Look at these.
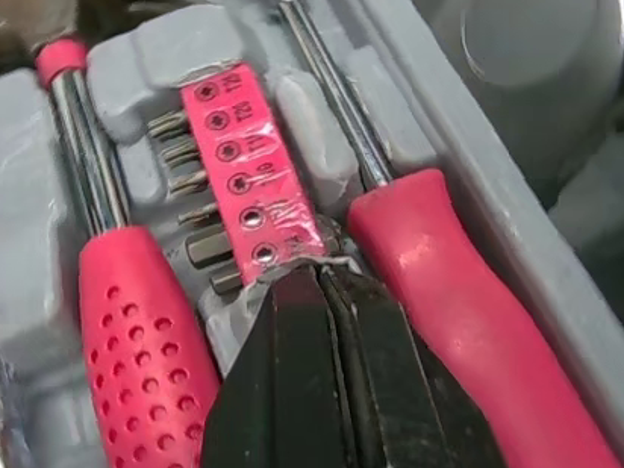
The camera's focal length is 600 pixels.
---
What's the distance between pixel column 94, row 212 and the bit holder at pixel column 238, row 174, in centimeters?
2.9
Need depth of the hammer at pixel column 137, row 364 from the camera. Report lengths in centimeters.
9.0
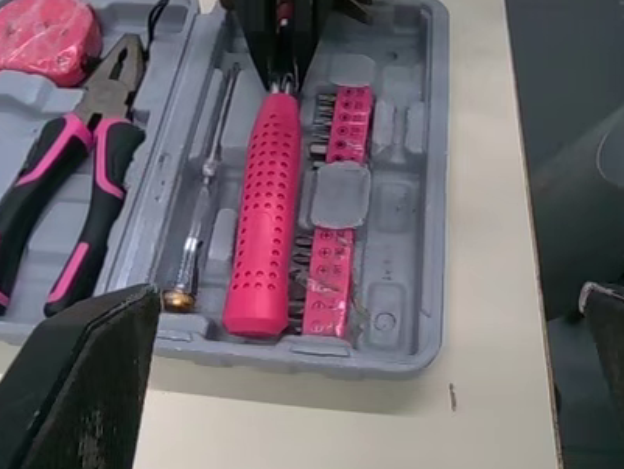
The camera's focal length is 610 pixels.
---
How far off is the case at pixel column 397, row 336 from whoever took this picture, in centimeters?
23.4
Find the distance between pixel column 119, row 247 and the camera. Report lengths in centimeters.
24.3
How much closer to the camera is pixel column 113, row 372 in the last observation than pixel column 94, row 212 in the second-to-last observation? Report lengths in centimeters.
3.0
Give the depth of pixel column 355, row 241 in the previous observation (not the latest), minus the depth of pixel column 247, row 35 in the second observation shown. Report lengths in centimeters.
-15.7
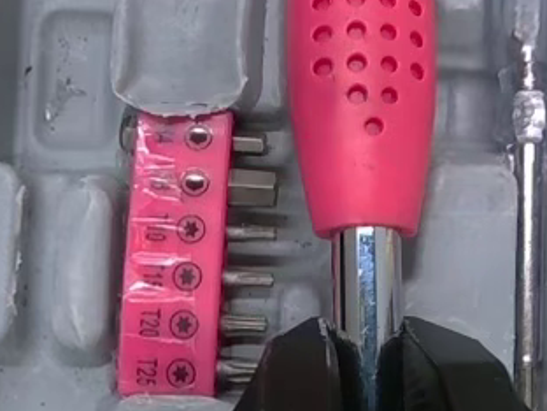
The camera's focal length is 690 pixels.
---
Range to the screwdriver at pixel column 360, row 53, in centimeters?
10.3
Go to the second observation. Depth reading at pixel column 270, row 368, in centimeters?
23.4
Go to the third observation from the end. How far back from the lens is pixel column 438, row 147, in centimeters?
10.5
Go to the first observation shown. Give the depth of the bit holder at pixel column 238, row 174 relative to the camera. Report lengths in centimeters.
10.3
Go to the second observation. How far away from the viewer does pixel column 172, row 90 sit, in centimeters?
28.9
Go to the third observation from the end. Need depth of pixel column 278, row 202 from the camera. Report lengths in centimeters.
10.0
